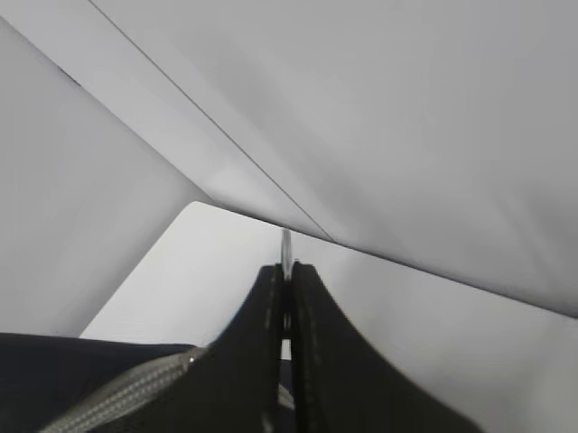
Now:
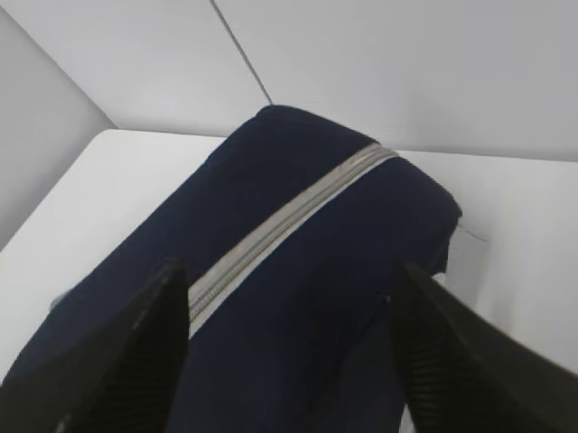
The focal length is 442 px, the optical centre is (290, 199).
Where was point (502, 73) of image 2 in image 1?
[531, 187]
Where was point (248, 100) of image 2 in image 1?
[265, 189]
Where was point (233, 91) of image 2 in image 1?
[248, 178]
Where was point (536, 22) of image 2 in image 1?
[551, 96]
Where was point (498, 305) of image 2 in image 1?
out of view
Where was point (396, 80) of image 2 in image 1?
[383, 183]
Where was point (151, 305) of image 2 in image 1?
on the gripper
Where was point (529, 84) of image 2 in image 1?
out of view
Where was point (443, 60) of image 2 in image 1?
[426, 160]
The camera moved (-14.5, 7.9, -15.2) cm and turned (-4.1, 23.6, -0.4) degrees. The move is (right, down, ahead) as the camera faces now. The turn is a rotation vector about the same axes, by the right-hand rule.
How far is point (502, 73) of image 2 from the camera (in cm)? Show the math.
Match in image 1: (531, 187)
Lens distortion: small
Without the rotation = (531, 187) rotated by (4.1, -23.6, 0.4) degrees = (329, 159)
Parallax in x = 329 − 502 = -173 px
Pixels from centre = 329 − 290 = 39 px
Depth = (focal length × move right − pixels from centre × move ahead) ÷ parallax = (442 × (-14.5) − 39 × (-15.2)) ÷ (-173) = (-6409 − (-592.8)) ÷ (-173) = -5816.2 ÷ (-173) = 33.6 cm
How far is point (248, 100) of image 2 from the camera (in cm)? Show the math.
Match in image 1: (265, 189)
Lens distortion: small
Without the rotation = (265, 189) rotated by (4.1, -23.6, 0.4) degrees = (66, 153)
Parallax in x = 66 − 248 = -182 px
Pixels from centre = 66 − 290 = -224 px
Depth = (focal length × move right − pixels from centre × move ahead) ÷ parallax = (442 × (-14.5) − (-224) × (-15.2)) ÷ (-182) = (-6409 − 3404.8) ÷ (-182) = -9813.8 ÷ (-182) = 53.9 cm
